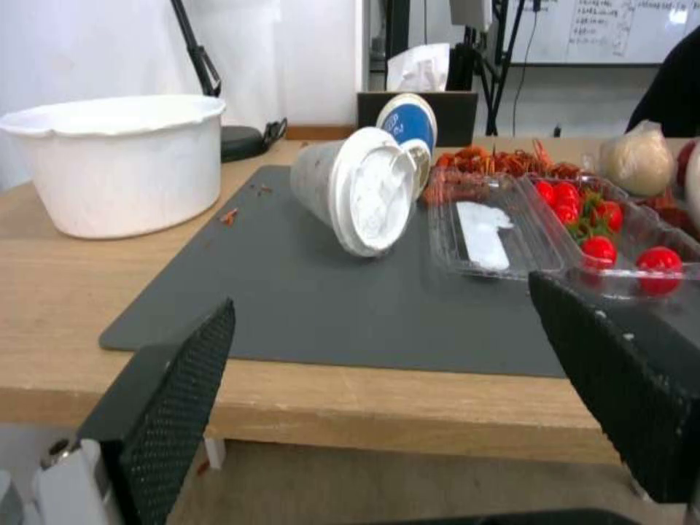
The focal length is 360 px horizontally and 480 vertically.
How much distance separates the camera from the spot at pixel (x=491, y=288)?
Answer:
29.7 centimetres
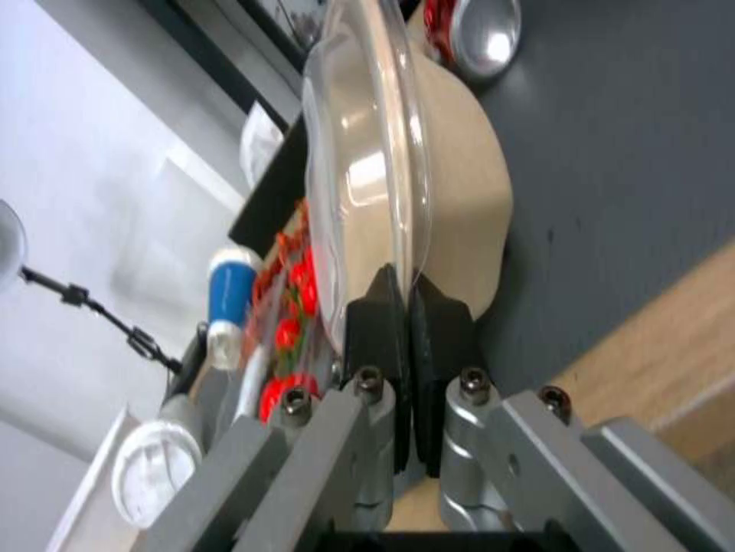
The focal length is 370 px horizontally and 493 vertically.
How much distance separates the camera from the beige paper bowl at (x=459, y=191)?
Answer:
15.2 centimetres
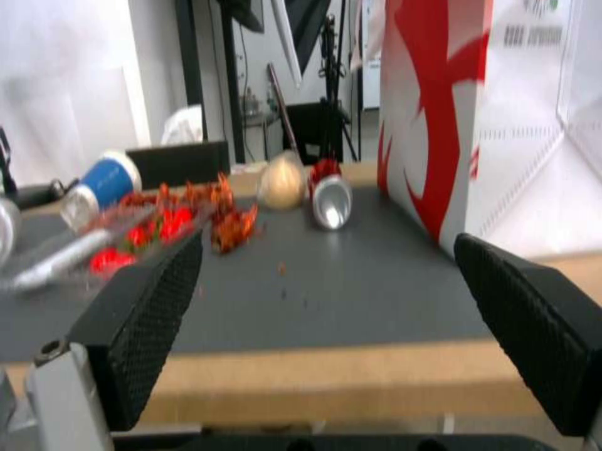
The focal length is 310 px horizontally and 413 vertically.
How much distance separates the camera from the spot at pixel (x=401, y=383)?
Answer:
18.8 centimetres
